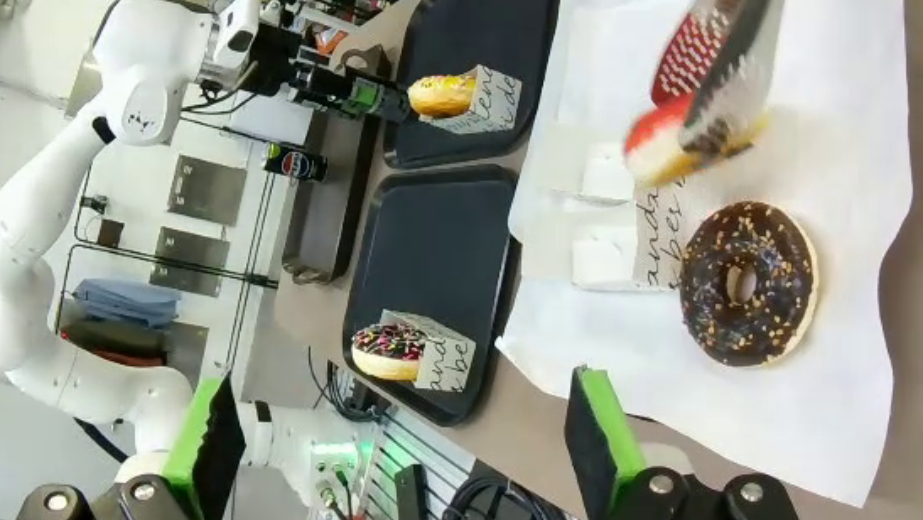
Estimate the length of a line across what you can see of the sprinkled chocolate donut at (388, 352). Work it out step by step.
Real span ≈ 5.0 cm
Opposite edges: (386, 379), (389, 325)
Span in pixels = sqrt((389 - 386)^2 + (379 - 325)^2) = 54 px
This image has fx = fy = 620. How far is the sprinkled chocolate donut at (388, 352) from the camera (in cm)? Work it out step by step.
Depth = focal length * real span / span in pixels = 620 * 5.0 / 54 = 57.4 cm
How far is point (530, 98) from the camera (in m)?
0.55
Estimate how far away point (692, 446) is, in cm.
31.8
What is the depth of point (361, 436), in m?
0.98
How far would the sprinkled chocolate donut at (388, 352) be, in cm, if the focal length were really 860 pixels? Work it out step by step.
Depth = focal length * real span / span in pixels = 860 * 5.0 / 54 = 79.6 cm
